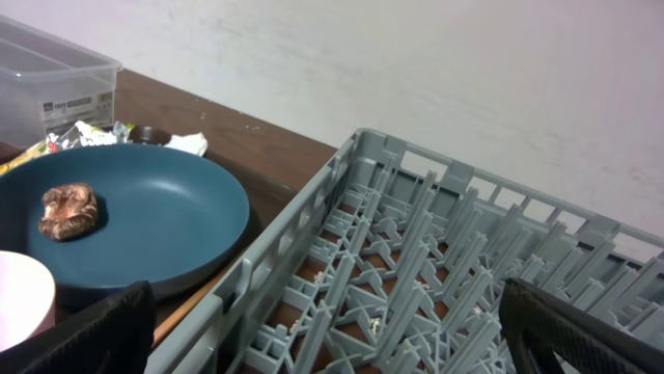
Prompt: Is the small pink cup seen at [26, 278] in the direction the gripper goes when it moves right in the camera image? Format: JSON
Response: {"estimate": "no"}

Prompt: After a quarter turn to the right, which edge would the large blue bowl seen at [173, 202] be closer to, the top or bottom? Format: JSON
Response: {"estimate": "top"}

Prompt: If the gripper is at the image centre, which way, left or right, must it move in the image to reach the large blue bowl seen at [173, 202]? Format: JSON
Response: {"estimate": "left"}

